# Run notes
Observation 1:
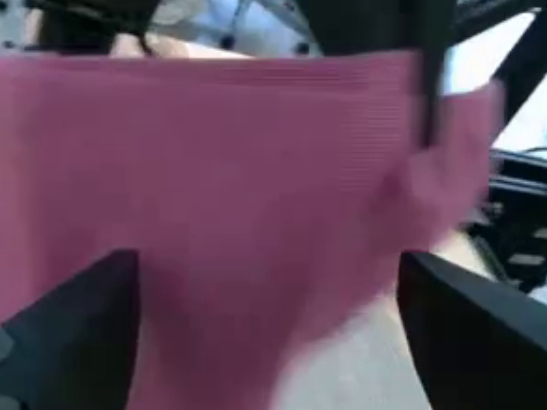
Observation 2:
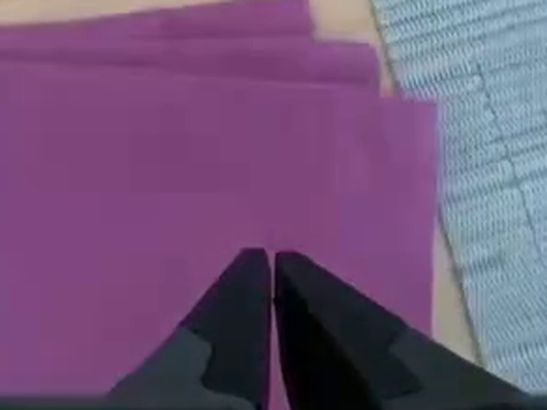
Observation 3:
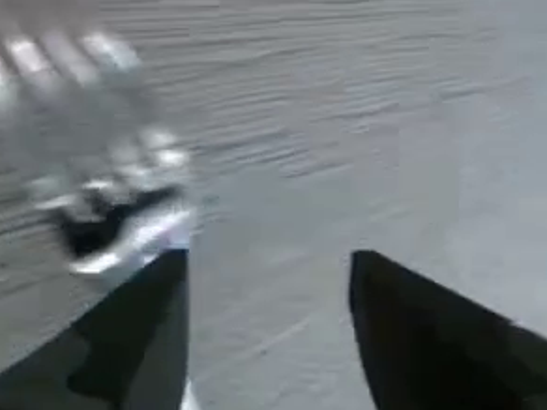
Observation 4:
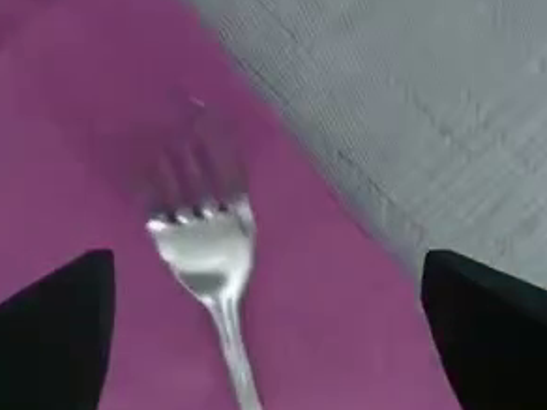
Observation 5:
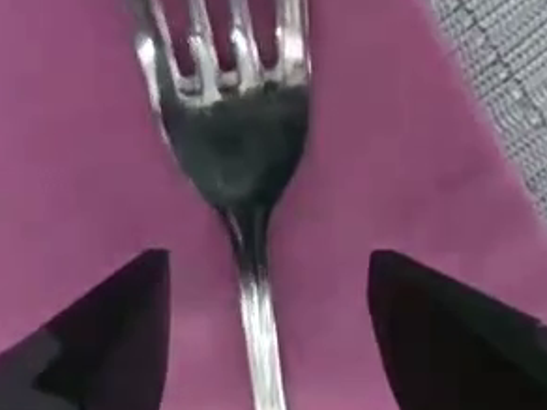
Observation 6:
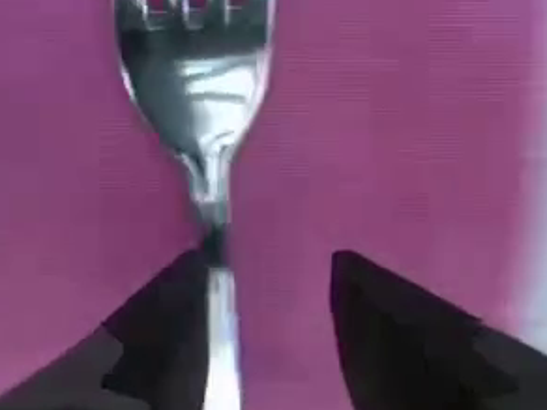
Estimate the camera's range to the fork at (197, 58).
It's about 11.2 centimeters away.
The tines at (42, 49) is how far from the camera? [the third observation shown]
The tines at (42, 49) sits about 12.1 centimeters away.
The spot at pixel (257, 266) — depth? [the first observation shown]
It's about 10.8 centimeters away.
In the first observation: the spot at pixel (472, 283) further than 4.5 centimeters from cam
Yes.
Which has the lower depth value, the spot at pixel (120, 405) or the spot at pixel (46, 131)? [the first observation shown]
The spot at pixel (120, 405), I think.
